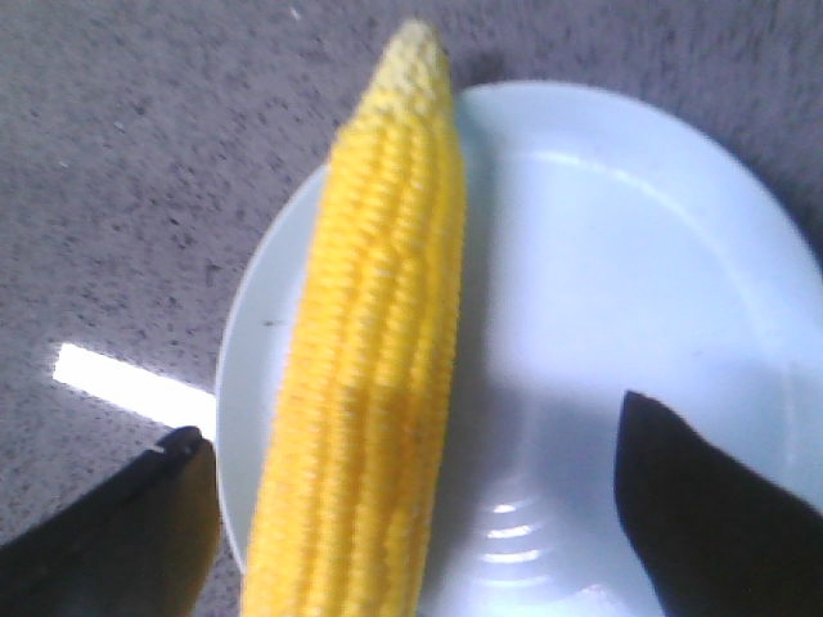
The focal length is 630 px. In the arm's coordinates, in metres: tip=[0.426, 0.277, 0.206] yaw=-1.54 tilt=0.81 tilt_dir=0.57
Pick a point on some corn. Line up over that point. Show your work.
Corn: pixel (352, 463)
Going straight down, the gripper lands at: (551, 477)
Error right in the picture ≈ -0.039 m
Error up in the picture ≈ 0.004 m
Picture right, in the arm's axes = (cos(yaw), sin(yaw)) = (cos(-1.54), sin(-1.54)) = (0.031, -1.000)
Picture up, in the arm's axes = (-sin(yaw), cos(yaw)) = (1.000, 0.031)
Move = error right × picture right + error up × picture up = -0.039 × (0.031, -1.000) + 0.004 × (1.000, 0.031) = (0.003, 0.039) m
New position = tip + move = (0.426, 0.277) + (0.003, 0.039) = (0.429, 0.316) m
Distance to move = √(0.003² + 0.039²) = 0.039 m
Lined up before the move (within 0.02 m)? 0.039 ≥ 0.02, so no
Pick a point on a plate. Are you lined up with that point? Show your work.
Plate: pixel (633, 262)
Going straight down, the gripper lands at: (551, 477)
Error right in the picture ≈ 0.031 m
Error up in the picture ≈ 0.057 m
Picture right, in the arm's axes = (cos(yaw), sin(yaw)) = (cos(-1.54), sin(-1.54)) = (0.031, -1.000)
Picture up, in the arm's axes = (-sin(yaw), cos(yaw)) = (1.000, 0.031)
Move = error right × picture right + error up × picture up = 0.031 × (0.031, -1.000) + 0.057 × (1.000, 0.031) = (0.058, -0.029) m
New position = tip + move = (0.426, 0.277) + (0.058, -0.029) = (0.484, 0.248) m
Distance to move = √(0.058² + (-0.029)²) = 0.065 m
Lined up (within 0.02 m)? 0.065 ≥ 0.02, so no
